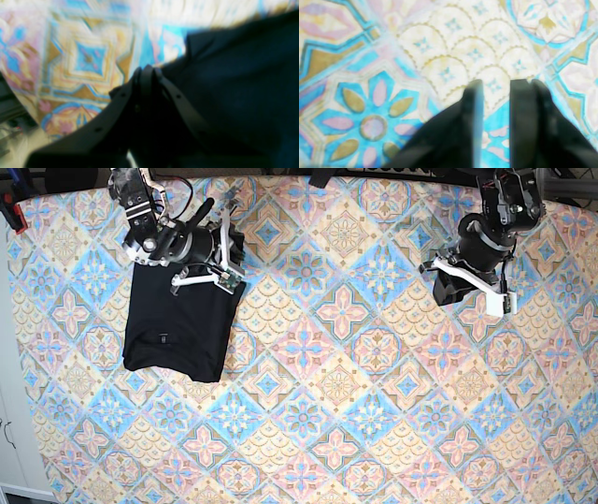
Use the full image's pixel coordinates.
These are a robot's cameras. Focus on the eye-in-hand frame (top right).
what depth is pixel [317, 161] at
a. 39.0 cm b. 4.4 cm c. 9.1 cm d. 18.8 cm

d.

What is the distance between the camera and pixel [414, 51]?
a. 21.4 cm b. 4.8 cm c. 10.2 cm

a.

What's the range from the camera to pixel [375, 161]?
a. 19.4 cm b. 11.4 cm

a.

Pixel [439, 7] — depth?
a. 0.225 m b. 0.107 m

a.

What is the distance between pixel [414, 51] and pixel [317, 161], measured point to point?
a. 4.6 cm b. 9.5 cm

b.

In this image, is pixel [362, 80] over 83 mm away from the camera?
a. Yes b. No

a.

